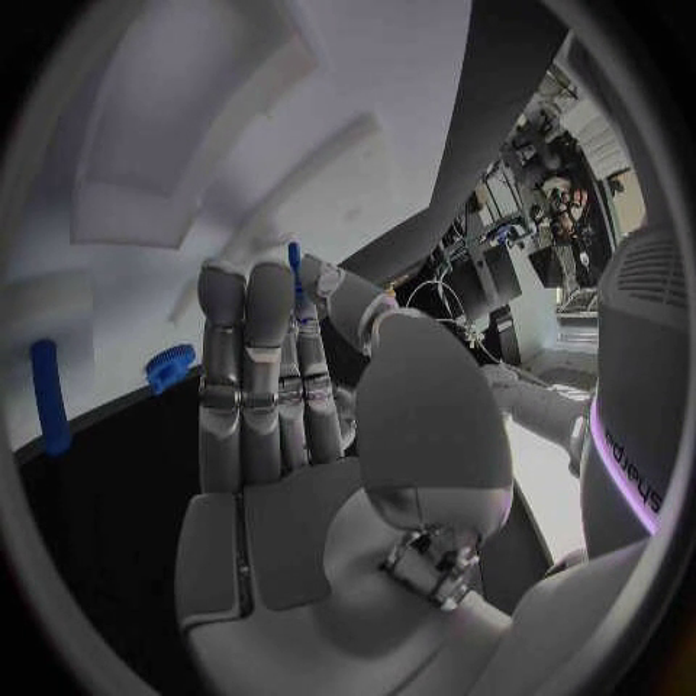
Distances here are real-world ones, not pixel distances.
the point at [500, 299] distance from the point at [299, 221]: 139 cm.
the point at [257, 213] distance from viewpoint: 9 cm.
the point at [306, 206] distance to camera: 10 cm.
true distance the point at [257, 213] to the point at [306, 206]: 3 cm.
